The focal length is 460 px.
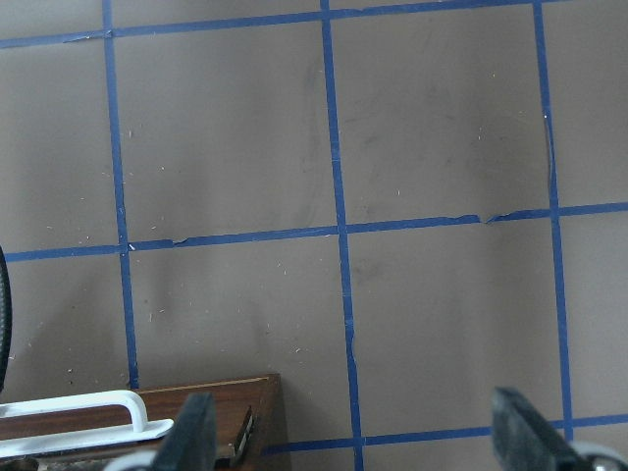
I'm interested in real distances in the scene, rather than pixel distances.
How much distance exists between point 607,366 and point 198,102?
54.5cm

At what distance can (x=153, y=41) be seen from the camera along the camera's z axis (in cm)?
50.3

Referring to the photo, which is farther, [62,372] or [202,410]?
[62,372]

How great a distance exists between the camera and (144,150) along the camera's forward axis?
50.6 centimetres

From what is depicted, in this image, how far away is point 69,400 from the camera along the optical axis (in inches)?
15.07

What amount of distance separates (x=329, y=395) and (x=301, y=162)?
0.861 ft

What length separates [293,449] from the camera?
20.09 inches

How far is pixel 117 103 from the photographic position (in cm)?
50.5

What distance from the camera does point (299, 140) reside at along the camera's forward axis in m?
0.506

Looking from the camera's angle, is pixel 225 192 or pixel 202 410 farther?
pixel 225 192

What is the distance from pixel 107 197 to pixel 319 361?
0.298m

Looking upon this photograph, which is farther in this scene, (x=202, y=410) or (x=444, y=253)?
(x=444, y=253)

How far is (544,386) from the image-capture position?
51.0cm

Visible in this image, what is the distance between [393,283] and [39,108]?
1.442 ft

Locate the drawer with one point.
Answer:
(221, 411)

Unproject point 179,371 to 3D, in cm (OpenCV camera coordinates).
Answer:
(-15.2, 15.0, 50.9)

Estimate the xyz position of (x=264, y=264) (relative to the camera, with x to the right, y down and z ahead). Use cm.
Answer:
(-5.7, 3.0, 50.8)

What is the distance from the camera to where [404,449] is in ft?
1.676
